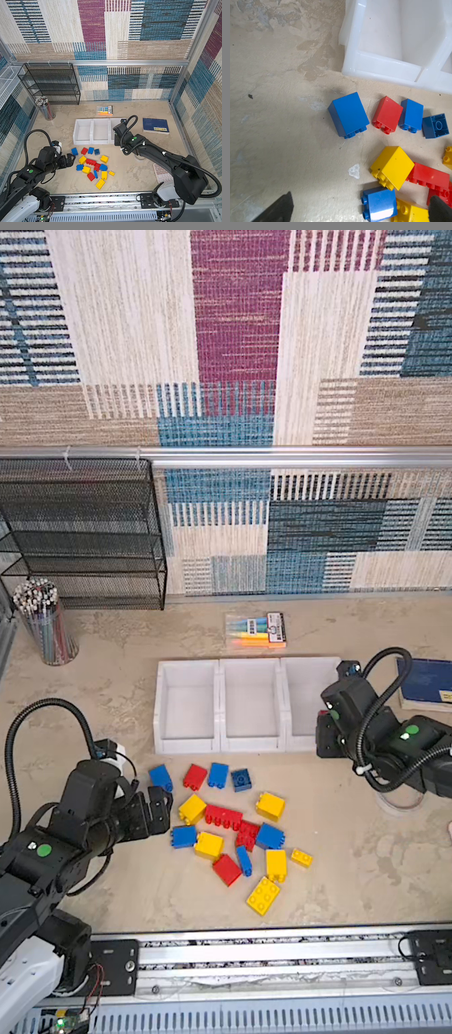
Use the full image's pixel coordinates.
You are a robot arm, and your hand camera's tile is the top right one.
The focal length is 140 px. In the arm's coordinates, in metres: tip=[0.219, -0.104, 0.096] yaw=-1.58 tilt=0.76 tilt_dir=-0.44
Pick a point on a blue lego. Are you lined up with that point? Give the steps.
Blue lego: at (379, 205)
Spot straight below the gripper: (333, 183)
Gap right in the image ≈ 0.053 m
Gap up in the image ≈ -0.025 m
Image right, in the arm's axes = (cos(yaw), sin(yaw)) = (cos(-1.58), sin(-1.58)) = (-0.009, -1.000)
Image up, in the arm's axes = (-sin(yaw), cos(yaw)) = (1.000, -0.009)
Move = gap right · image right + gap up · image up = 0.053 · (-0.009, -1.000) + (-0.025) · (1.000, -0.009) = (-0.025, -0.053) m
Target = tip + move = (0.219, -0.104) + (-0.025, -0.053) = (0.194, -0.157) m
Distance to move = √((-0.025)² + (-0.053)²) = 0.059 m
Lined up (within 0.02 m)? 0.059 ≥ 0.02, so no
